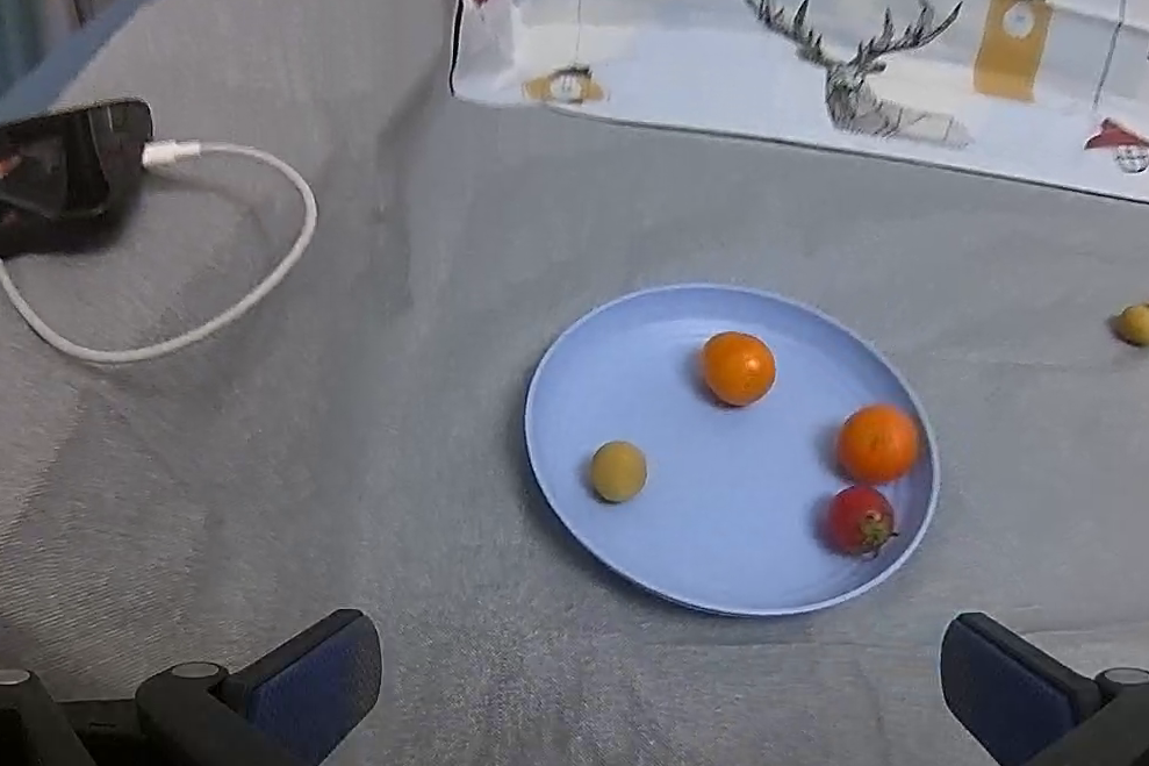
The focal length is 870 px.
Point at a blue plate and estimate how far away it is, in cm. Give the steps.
Pixel: (720, 534)
Endpoints: (544, 357), (917, 543)
Span in pixels = sqrt((917 - 544)^2 + (543 - 357)^2) = 417 px
Physical span: about 19.5 cm
Distance from the camera = focal length * physical span / span in pixels = 870 * 19.5 / 417 = 40.7 cm
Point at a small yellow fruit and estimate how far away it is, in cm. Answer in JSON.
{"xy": [617, 470], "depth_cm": 37.7}
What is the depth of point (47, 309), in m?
0.226
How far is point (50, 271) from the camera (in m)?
0.234
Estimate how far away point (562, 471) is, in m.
0.387
